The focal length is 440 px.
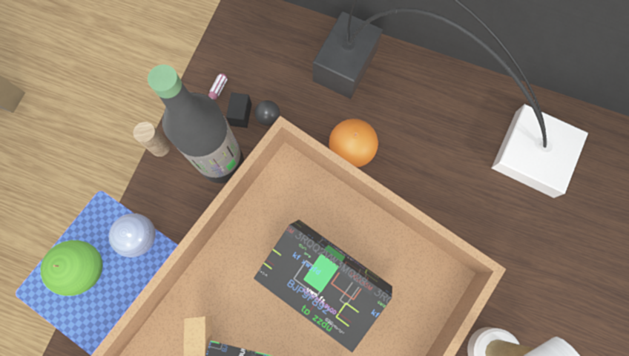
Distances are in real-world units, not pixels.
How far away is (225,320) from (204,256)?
0.10m

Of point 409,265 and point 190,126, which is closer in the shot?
point 190,126

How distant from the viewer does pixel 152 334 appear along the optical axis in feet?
2.20

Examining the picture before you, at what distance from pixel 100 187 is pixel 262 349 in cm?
113.5

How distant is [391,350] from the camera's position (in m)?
0.67

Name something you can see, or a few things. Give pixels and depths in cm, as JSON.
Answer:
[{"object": "cylinder", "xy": [151, 139], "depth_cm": 67.6}, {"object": "ball", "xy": [132, 235], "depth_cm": 64.8}, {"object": "block", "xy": [239, 110], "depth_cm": 72.4}, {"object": "bottle", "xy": [196, 127], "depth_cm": 53.0}]

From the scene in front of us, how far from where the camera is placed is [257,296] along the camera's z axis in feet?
2.25

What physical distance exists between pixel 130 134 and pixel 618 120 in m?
1.46

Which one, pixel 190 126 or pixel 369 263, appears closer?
pixel 190 126

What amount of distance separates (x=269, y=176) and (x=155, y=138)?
0.619 feet

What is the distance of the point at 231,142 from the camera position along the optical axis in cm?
63.3

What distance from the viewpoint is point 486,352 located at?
63.2cm

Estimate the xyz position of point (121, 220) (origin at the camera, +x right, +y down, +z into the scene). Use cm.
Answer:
(-28.8, 6.4, 65.8)

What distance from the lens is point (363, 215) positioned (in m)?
0.72

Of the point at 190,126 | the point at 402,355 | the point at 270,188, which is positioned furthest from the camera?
the point at 270,188

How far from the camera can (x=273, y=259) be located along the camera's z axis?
0.63m

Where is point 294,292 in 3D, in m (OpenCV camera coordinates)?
(-0.028, 0.163, 0.627)

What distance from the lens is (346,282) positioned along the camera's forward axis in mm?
613
